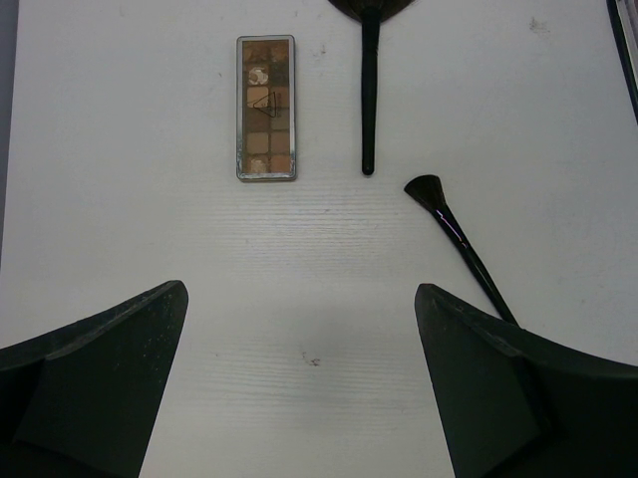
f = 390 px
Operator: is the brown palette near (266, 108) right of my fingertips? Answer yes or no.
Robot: no
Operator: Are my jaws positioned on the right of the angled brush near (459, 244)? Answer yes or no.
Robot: no
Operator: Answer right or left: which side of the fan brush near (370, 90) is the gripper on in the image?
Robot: left
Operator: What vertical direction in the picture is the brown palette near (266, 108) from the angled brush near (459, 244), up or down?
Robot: up
